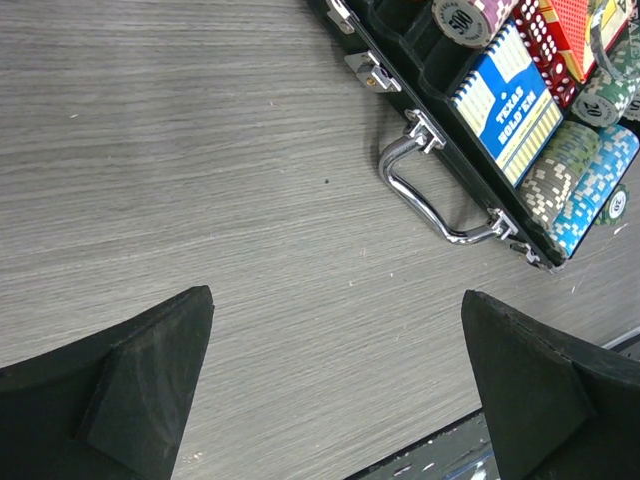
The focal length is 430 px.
Say whether point 157,434 sits closer to the lens than point 362,350 does. -> Yes.
Say the depth of point 467,106. (in mm) Roughly is fine. -> 260 mm.
From the camera, how far is point 349,172 (mm)? Roughly is fine. -> 269 mm.
In terms of distance from the camera, does point 72,390 exceed point 118,29? -> No.
Looking at this photo, what's the depth of point 32,214 (mm)? Roughly is fine. -> 197 mm.
Distance between point 349,172 and point 118,29 please
(in mm) Roughly is fine. -> 140 mm.
I want to know how far point 72,390 is from point 157,434. (in mm) Roughly is fine. -> 39 mm.
